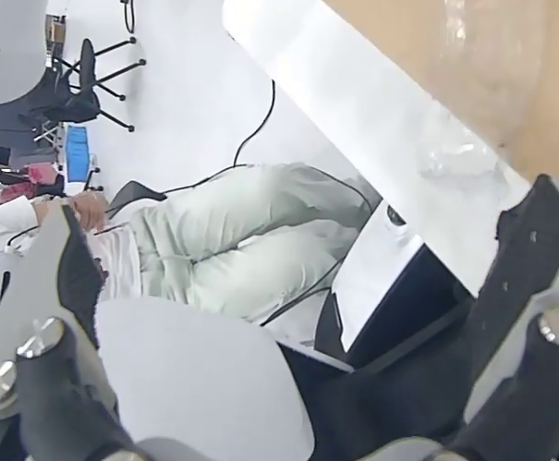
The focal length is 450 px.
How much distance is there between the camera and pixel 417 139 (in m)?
0.379

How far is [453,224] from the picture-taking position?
355 mm

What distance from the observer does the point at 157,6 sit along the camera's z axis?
280.9cm

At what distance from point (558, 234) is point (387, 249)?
671 millimetres

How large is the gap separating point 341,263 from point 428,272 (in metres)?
0.231

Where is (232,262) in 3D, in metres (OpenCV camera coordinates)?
(-0.107, 0.068, 0.965)

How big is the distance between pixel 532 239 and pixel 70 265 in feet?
0.322

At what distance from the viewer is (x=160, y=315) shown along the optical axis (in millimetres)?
392

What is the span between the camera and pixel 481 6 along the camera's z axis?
0.135 metres

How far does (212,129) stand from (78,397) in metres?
2.220

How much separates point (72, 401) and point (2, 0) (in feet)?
1.622

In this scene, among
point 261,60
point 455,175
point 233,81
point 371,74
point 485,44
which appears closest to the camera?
point 485,44

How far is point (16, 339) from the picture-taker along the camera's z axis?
0.273 ft

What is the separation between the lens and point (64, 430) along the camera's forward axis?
2.65 inches

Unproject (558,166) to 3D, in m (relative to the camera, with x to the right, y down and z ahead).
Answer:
(0.083, -0.019, 0.124)

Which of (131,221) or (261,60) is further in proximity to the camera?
(131,221)

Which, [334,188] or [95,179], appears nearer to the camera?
[334,188]

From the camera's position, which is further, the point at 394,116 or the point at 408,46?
the point at 394,116

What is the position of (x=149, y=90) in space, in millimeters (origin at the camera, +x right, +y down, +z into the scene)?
(-932, -979, 3026)

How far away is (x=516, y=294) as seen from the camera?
0.267 feet

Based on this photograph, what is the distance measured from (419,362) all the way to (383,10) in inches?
24.34

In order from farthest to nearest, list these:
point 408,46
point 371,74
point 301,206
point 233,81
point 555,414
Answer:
point 233,81
point 301,206
point 371,74
point 408,46
point 555,414

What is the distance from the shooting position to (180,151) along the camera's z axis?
8.472 feet
